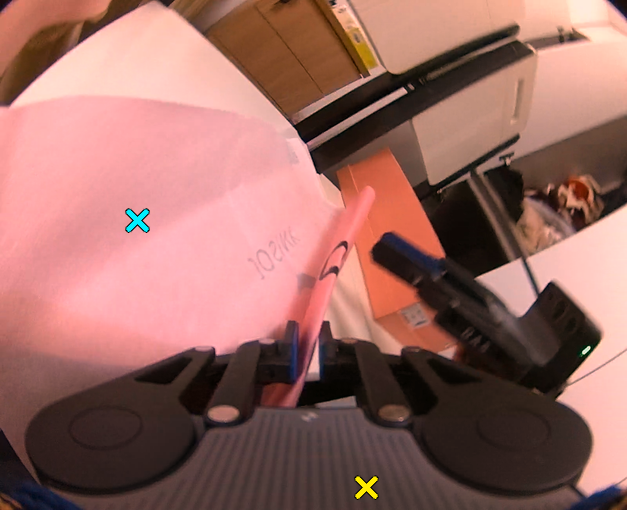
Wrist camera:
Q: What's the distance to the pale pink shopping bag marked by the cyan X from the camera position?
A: 11.3 centimetres.
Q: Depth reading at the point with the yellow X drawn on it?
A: 3.9 centimetres.
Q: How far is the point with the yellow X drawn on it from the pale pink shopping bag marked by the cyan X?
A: 12.9 centimetres.
